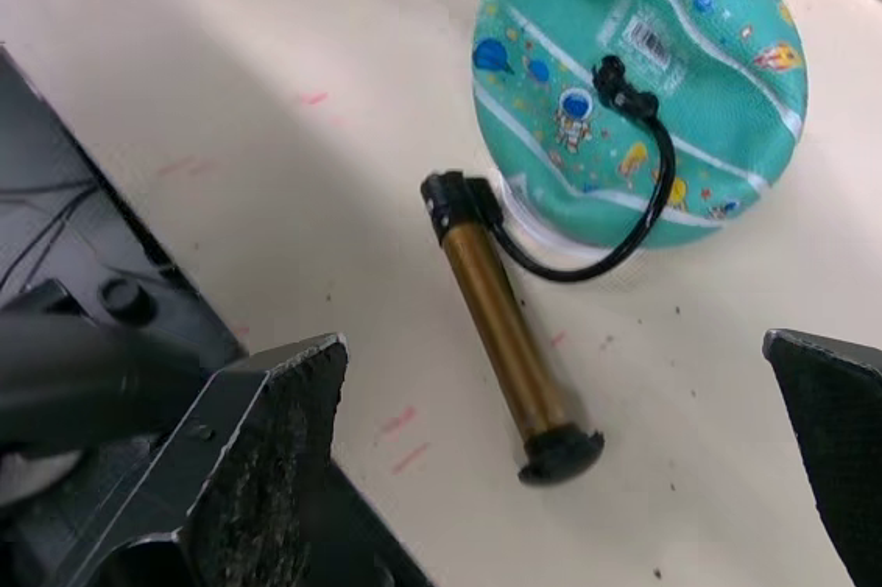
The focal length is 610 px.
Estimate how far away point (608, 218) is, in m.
0.29
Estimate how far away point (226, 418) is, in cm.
6.7
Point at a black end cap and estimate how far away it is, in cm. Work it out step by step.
Position in the image: (563, 453)
Edges: (522, 467), (603, 440)
Span in the image = sqrt((603 - 522)**2 + (467 - 440)**2) = 85 px
True span ~ 4.2 cm
Depth = focal length * true span / span in the image = 610 * 4.2 / 85 = 30.1 cm
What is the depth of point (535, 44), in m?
0.33
